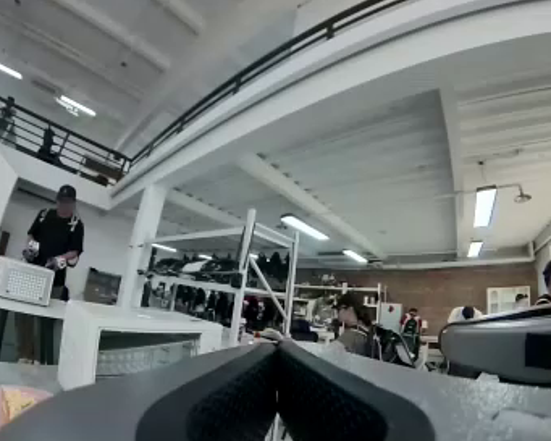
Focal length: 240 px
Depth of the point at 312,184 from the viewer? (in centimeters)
309.8 centimeters
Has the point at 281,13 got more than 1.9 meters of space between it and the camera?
Yes
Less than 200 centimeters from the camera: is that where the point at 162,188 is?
No
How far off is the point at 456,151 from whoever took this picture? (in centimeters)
174.8 centimeters
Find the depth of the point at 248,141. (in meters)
1.974 meters
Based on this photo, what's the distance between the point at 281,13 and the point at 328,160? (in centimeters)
253.1 centimeters
